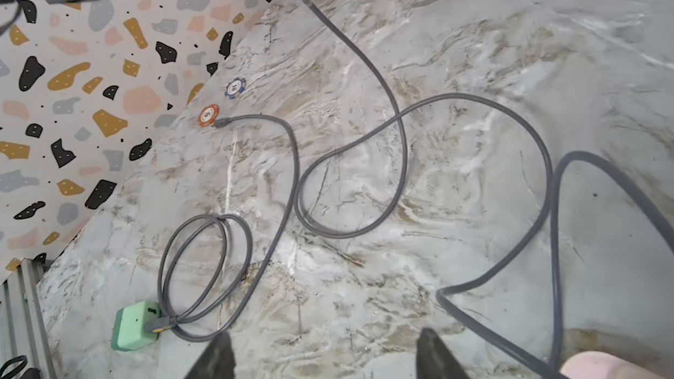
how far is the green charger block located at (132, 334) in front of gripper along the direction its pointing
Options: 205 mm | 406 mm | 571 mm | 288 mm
205 mm
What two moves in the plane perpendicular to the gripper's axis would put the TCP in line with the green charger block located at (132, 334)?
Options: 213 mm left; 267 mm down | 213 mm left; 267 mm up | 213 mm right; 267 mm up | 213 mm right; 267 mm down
213 mm left; 267 mm down
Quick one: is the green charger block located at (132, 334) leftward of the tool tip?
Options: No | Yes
Yes
